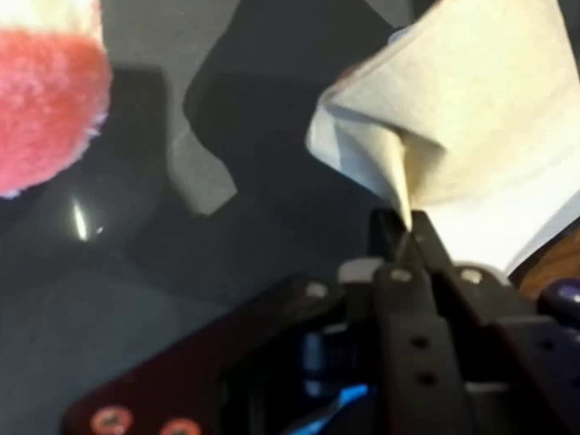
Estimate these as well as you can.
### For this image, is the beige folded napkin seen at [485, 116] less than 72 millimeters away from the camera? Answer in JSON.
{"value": false}

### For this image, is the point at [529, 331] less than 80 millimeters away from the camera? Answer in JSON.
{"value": false}

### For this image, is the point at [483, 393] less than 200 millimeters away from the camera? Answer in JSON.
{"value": true}

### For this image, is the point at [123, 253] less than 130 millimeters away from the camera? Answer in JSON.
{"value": false}

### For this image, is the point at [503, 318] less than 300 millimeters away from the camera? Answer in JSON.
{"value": true}

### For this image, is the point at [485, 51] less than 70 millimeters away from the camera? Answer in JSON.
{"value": false}

